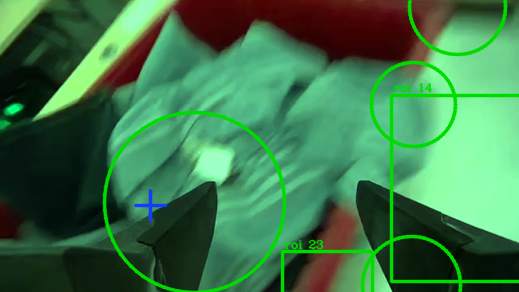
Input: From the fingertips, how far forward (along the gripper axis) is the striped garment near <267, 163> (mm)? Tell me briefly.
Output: 163 mm or so.
